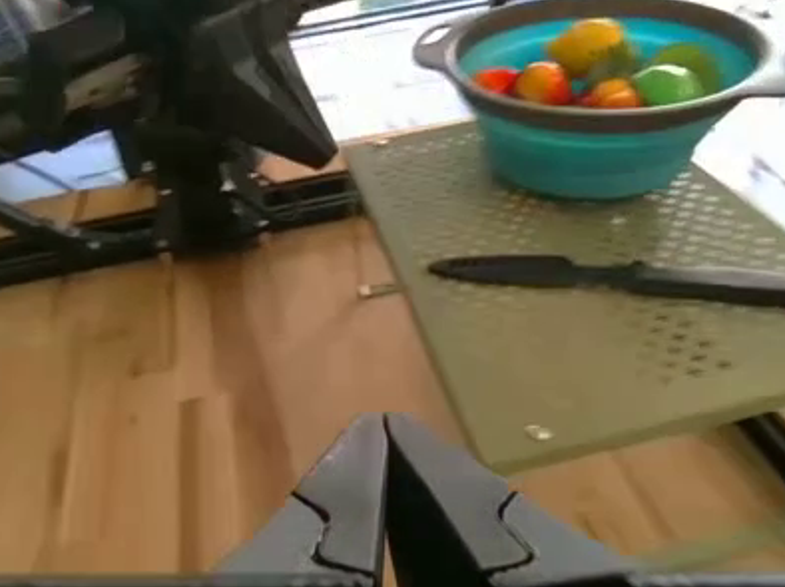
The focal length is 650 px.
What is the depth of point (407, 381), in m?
0.527
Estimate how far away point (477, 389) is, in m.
0.320
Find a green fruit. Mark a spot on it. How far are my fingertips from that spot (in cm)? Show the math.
Where the fingertips would meet: at (392, 433), depth ≈ 10.9 cm
Green fruit: at (668, 84), depth ≈ 38.1 cm
Forward = object depth − fingertip depth = 38.1 − 10.9 = 27.2 cm
Right of the fingertips ≈ 19.1 cm
Down from the fingertips ≈ -16.1 cm
Distance = √(forward² + right² + down²) = √(27.2² + 19.1² + (-16.1)²) = 36.9 cm
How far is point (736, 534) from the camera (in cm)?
40.0
